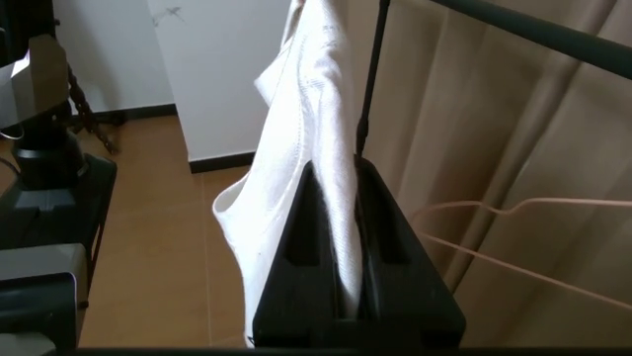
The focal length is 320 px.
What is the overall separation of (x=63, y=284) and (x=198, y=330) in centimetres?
100.8

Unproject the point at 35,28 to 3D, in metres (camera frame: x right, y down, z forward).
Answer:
(-0.324, -0.176, 0.364)

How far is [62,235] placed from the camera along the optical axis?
17.27 inches

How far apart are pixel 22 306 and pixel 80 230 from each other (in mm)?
111

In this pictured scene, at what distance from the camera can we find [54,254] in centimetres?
41.3

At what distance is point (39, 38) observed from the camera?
0.371 metres

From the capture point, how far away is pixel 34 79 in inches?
14.87

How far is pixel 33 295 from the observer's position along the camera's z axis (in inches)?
14.83

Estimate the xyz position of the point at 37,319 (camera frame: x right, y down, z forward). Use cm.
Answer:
(-32.2, 16.3, 36.5)

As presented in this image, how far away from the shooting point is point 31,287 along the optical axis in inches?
15.02

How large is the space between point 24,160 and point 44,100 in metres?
0.111

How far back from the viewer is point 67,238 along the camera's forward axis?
0.437 meters

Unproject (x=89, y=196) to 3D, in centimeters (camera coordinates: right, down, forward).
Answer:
(-35.0, 2.6, 49.2)

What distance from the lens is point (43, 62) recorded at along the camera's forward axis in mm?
382

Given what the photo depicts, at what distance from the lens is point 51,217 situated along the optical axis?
0.456m
